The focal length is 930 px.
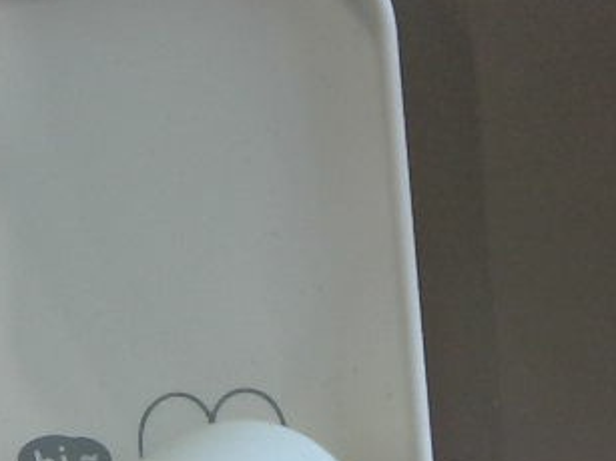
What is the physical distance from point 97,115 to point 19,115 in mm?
23

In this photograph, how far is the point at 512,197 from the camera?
0.749ft

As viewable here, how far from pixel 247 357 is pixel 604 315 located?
9.1 cm

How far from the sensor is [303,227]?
0.238m

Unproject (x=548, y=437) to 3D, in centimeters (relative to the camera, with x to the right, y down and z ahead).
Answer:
(6.0, 5.2, 23.2)

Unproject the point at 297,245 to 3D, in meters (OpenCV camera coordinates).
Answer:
(-0.003, 0.004, 0.239)

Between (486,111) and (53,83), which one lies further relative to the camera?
(53,83)

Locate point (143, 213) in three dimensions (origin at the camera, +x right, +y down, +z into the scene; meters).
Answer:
(-0.044, -0.005, 0.248)

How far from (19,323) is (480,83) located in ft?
0.464

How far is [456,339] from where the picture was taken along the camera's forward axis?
0.235 meters

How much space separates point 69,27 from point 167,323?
0.084 metres

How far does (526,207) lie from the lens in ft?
0.747

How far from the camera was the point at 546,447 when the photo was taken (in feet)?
0.763

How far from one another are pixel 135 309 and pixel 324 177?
6.4 centimetres

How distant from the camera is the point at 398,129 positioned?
9.06 inches

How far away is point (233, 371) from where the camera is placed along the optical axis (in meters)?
0.247

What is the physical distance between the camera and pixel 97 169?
0.819 feet

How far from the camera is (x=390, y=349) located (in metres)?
0.236

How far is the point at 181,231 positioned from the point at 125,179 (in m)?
0.021

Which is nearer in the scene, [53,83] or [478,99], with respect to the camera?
[478,99]
